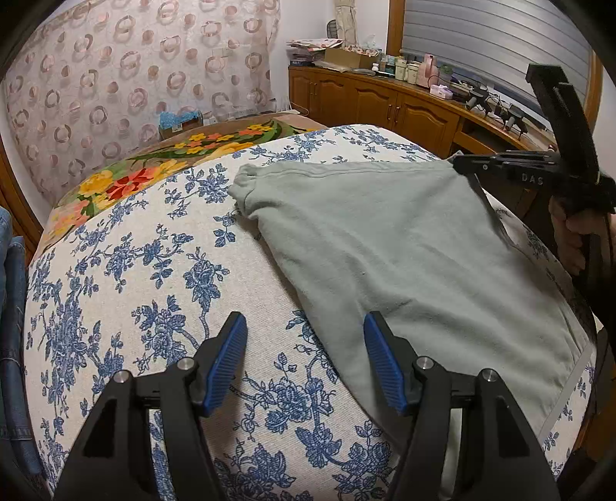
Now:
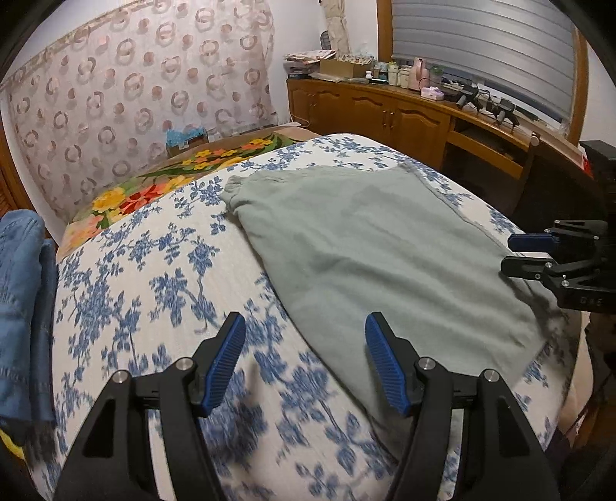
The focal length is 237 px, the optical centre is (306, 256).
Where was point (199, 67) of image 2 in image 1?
[199, 48]
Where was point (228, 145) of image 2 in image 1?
[224, 129]
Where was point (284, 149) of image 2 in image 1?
[302, 136]
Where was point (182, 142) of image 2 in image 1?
[175, 124]
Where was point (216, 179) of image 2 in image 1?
[219, 168]
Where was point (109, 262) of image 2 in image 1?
[81, 274]
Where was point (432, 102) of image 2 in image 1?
[441, 100]
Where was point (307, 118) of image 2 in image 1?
[306, 107]
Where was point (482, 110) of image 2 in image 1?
[490, 113]
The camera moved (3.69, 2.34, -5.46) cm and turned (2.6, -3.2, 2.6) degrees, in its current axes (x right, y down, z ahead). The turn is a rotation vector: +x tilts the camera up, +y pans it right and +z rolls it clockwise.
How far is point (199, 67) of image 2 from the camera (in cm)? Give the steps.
Match in image 1: (199, 48)
Lens distortion: too large to triangulate
Estimated depth ≈ 124.0 cm
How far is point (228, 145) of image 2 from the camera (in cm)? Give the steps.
Match in image 1: (224, 129)
Lens distortion: too large to triangulate
Estimated depth ≈ 112.7 cm
